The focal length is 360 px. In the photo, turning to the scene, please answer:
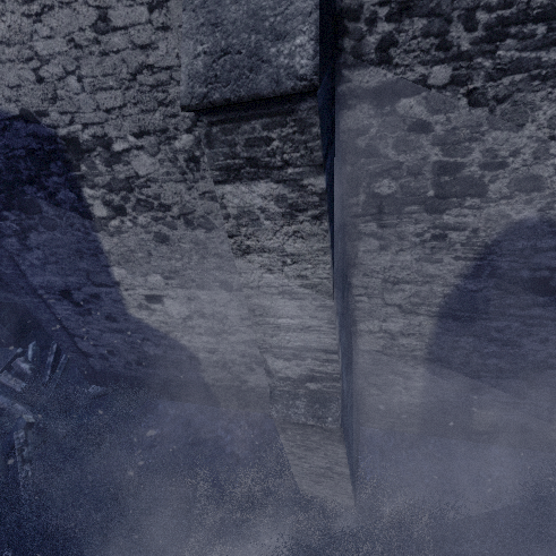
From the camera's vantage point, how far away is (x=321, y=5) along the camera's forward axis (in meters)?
1.57

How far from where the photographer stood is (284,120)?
5.72ft

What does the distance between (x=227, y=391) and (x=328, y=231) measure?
4.06 meters

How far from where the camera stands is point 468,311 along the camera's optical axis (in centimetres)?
354

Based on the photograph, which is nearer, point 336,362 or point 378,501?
point 336,362

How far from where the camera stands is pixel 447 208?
290cm

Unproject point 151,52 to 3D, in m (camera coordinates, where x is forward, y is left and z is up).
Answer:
(2.53, 0.94, 1.67)

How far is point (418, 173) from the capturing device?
2.76 m

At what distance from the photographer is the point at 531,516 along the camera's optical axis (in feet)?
13.6

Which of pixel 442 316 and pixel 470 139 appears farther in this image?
pixel 442 316

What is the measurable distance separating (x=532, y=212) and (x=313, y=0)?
2.25 meters

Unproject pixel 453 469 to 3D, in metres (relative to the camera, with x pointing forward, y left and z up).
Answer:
(4.74, -2.14, -2.33)

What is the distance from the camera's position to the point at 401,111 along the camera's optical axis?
2494 mm

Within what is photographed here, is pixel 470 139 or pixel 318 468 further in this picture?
pixel 318 468

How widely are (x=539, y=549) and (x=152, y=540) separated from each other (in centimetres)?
422

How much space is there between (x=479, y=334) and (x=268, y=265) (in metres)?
2.51

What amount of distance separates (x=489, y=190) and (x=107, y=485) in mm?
5963

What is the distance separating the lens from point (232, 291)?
4.04m

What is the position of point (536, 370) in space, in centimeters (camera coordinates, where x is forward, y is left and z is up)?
(386, -257, -92)

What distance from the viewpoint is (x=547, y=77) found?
2.22m

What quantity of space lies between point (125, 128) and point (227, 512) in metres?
4.41

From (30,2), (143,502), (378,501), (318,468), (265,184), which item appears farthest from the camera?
(143,502)

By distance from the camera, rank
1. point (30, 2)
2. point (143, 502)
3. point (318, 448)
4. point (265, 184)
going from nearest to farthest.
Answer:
point (265, 184)
point (30, 2)
point (318, 448)
point (143, 502)
